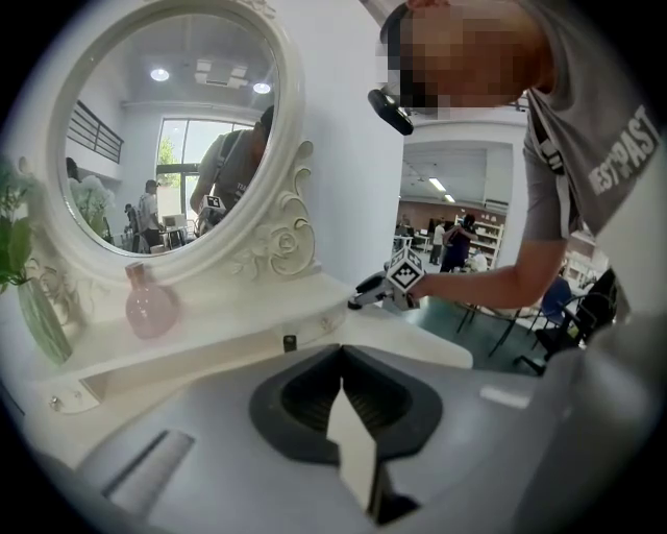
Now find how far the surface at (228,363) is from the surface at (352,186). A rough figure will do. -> 575 millimetres
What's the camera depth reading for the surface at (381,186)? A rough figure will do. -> 622 millimetres
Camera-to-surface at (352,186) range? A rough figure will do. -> 493 millimetres
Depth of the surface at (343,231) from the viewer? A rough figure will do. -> 524 millimetres
